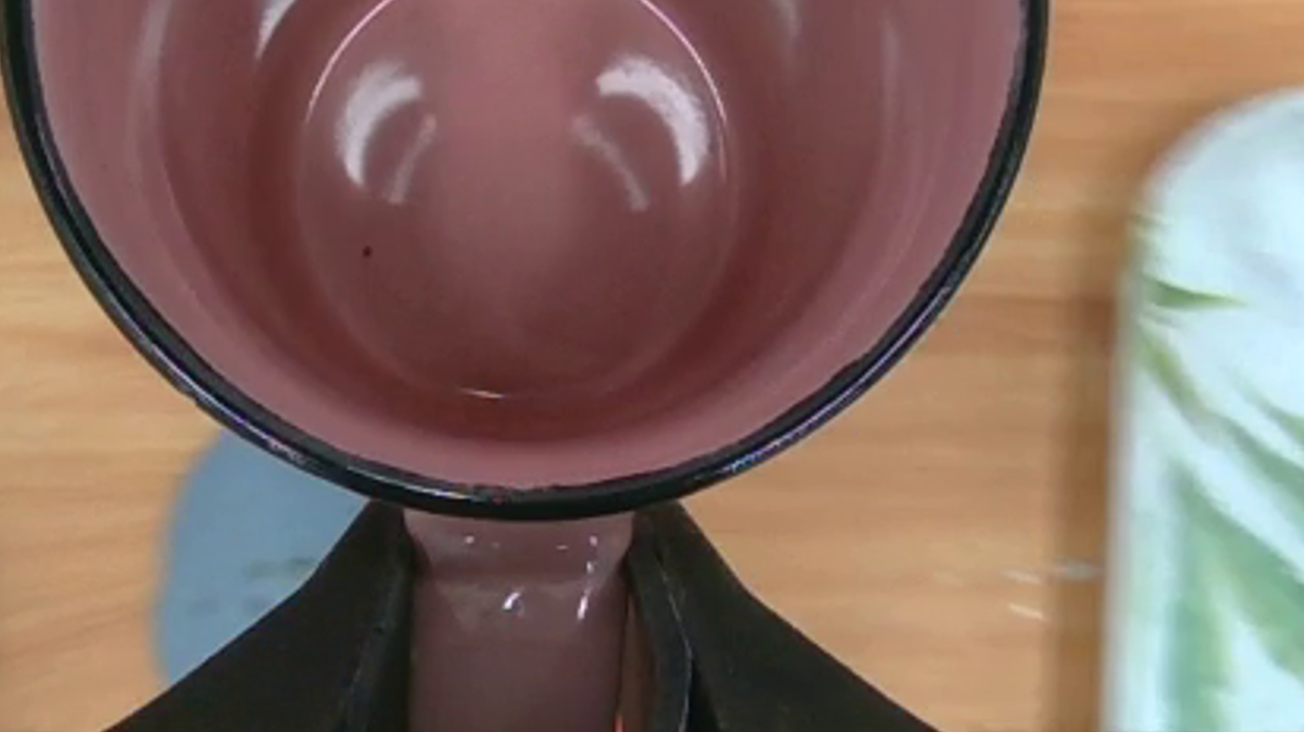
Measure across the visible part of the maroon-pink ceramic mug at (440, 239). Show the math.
Real span: about 7.4 cm
Edges: (64, 239), (980, 239)
Span in the image = 980 - 64 = 916 px
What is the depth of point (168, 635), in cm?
29.5
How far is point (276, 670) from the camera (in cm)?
9.1
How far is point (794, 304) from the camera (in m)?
0.13
